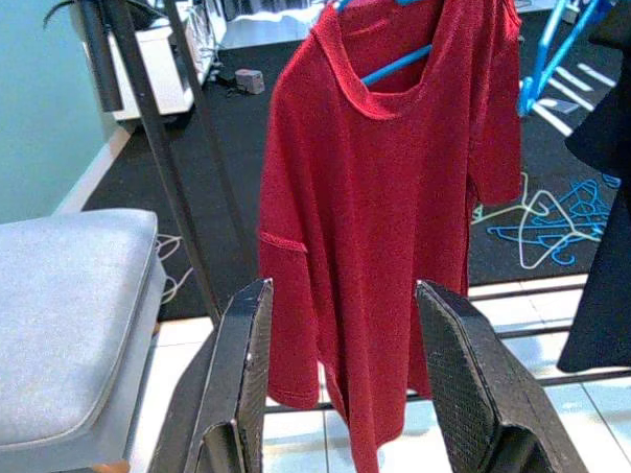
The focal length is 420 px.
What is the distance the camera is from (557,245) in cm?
124.8

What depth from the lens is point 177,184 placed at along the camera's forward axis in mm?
459

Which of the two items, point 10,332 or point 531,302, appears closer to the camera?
point 10,332

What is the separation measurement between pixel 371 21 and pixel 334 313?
0.263 m

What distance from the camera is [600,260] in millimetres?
664

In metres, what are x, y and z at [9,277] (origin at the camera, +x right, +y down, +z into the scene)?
(-0.577, 0.077, 0.795)

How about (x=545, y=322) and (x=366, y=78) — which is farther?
(x=545, y=322)

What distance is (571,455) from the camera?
65 millimetres

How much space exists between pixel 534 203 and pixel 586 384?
0.666 m

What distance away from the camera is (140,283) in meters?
0.836

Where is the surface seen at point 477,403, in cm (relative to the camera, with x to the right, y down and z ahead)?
(2.8, 2.9, 7.4)

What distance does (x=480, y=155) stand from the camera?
50.1cm

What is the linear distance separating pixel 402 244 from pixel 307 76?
210 mm

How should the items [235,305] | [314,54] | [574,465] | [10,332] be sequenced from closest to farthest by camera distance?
[574,465], [235,305], [314,54], [10,332]

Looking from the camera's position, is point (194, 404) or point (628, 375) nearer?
point (194, 404)

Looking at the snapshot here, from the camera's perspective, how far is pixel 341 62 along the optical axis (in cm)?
29.7

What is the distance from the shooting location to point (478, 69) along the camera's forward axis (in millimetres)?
409

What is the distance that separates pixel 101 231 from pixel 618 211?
926mm

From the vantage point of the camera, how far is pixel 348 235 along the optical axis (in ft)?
1.219

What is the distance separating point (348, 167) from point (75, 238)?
74.8 centimetres

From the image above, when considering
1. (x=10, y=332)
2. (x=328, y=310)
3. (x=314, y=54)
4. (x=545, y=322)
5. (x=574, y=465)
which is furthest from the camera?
(x=545, y=322)

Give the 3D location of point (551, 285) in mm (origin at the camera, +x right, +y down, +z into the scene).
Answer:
(629, 131, 1146)

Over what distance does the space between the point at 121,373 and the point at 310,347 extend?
508mm
